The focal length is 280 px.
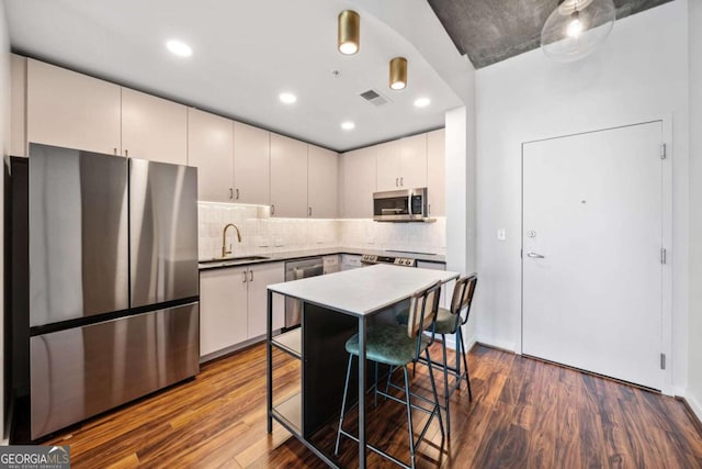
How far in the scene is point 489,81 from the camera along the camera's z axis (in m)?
2.91

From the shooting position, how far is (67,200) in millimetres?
1745

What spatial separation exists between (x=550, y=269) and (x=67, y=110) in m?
4.16

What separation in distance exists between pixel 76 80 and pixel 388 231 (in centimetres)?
355

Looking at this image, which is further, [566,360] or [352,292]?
[566,360]

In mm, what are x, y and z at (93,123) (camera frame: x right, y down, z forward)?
(-1973, -850, 2139)

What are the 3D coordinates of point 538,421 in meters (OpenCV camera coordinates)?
(1.24, 1.24, 1.85)

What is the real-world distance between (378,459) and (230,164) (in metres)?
2.89

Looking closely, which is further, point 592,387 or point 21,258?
point 592,387

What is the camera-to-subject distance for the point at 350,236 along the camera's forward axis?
4.74m

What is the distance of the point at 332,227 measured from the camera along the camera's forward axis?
4.81 metres

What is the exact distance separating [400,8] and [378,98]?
36.5 inches

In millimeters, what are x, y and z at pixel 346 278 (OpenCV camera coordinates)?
(-36, 321, 2039)

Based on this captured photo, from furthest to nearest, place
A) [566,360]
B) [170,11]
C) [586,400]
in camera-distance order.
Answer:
[566,360] > [586,400] > [170,11]

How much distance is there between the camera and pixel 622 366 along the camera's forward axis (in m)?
2.31

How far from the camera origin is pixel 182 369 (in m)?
2.29

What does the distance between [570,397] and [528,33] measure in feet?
9.82

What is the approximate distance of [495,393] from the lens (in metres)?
2.16

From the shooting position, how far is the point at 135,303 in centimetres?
203

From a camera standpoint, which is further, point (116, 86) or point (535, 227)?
point (535, 227)

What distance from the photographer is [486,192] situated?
9.75ft

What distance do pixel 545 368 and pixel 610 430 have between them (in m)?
0.79

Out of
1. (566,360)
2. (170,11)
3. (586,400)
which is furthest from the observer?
(566,360)
